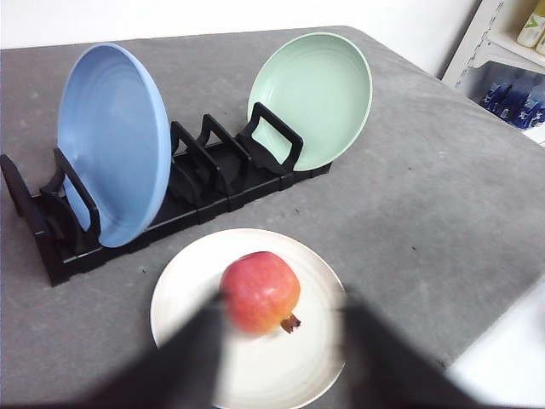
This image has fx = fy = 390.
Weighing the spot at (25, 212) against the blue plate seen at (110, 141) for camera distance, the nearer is the spot at (25, 212).
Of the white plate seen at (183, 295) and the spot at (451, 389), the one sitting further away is the white plate seen at (183, 295).
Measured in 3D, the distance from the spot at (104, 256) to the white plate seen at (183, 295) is 9.5 cm.
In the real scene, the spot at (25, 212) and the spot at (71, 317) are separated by 10.6 cm, point to point.
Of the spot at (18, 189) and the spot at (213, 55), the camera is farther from the spot at (213, 55).
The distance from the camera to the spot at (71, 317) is 36.8 cm.
